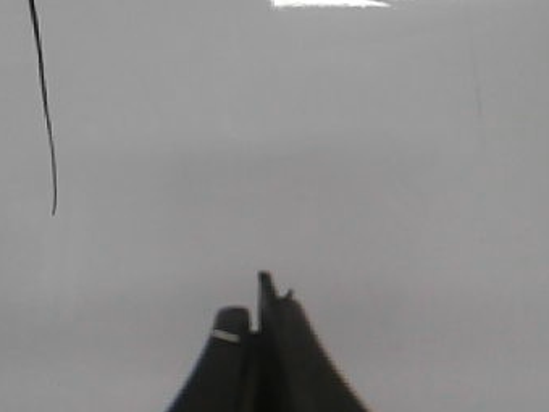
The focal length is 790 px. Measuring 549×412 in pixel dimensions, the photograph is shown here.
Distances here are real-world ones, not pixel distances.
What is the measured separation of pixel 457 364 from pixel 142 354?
142 millimetres

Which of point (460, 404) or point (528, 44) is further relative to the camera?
point (460, 404)

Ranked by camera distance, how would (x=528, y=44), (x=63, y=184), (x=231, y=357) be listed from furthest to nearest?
(x=63, y=184)
(x=528, y=44)
(x=231, y=357)

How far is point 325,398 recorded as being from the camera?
0.088 meters

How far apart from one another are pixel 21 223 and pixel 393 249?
168mm

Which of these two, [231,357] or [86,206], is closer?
[231,357]

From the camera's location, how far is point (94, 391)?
0.378 metres

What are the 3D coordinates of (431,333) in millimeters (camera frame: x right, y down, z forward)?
(69, 56, 359)

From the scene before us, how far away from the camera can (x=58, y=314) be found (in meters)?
0.370

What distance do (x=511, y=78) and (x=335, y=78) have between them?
7.3 cm

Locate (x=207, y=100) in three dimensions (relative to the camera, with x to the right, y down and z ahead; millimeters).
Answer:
(-29, -46, 345)

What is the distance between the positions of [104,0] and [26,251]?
12.0cm

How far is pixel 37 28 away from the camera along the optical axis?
346mm

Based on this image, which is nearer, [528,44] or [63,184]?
[528,44]

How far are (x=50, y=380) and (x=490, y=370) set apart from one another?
20.1cm

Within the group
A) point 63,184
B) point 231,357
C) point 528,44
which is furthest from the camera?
point 63,184

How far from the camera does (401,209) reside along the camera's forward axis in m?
0.347

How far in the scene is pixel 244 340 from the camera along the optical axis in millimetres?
101

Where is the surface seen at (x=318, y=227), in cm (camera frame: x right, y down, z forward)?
(1.9, 0.9, 35.2)

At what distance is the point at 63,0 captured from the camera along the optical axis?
0.343 m

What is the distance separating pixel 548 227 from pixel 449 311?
2.18 inches

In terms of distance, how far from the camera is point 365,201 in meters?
0.348

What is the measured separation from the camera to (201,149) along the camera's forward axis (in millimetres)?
349
